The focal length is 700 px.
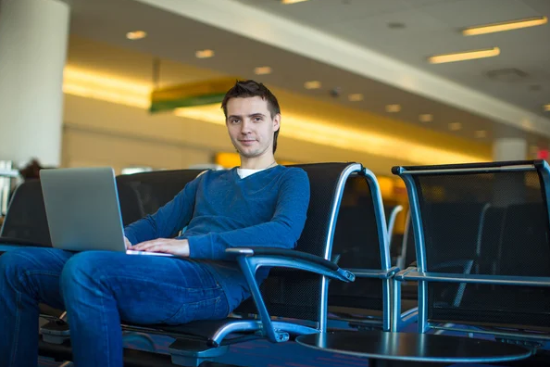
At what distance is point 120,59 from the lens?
1082 cm

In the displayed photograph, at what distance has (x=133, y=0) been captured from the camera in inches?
280

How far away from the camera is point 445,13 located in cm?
845

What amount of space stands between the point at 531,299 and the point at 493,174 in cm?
41

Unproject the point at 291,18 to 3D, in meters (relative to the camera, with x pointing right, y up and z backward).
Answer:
(0.21, 2.10, -9.01)

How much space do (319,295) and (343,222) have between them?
2.59 feet

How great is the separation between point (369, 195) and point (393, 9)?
6.32 meters

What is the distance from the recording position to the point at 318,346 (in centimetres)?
168

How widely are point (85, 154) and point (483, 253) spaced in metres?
11.0

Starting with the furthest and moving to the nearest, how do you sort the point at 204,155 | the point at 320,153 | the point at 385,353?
the point at 320,153 → the point at 204,155 → the point at 385,353

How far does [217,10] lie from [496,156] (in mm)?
10362

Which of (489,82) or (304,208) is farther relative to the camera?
(489,82)

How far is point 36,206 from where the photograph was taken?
129 inches

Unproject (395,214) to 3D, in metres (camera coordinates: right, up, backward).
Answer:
(0.81, -0.21, -4.74)

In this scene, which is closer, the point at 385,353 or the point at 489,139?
the point at 385,353

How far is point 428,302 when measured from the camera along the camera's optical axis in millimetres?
2376

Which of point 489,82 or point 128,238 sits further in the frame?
point 489,82

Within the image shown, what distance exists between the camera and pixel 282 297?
2.33 metres

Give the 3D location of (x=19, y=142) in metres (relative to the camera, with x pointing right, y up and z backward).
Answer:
(-2.45, 0.40, -6.75)

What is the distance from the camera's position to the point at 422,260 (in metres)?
2.37

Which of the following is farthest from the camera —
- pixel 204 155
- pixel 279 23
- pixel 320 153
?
pixel 320 153

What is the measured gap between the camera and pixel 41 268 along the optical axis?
86.7 inches

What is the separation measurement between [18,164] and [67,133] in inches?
216
